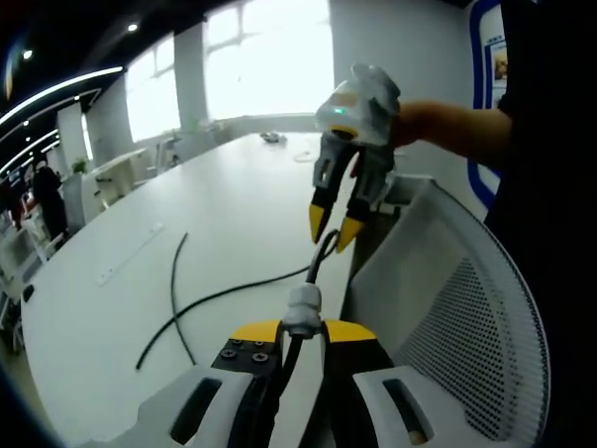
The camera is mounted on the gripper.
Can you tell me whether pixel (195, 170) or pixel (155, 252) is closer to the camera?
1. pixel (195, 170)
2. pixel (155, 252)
2

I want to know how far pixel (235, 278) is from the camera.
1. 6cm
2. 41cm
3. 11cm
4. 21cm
2

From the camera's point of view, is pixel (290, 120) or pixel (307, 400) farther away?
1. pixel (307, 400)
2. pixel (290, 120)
2

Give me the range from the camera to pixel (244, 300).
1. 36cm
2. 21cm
1

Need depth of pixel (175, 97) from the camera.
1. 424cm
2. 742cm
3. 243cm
3

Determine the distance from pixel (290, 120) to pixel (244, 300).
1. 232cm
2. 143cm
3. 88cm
1

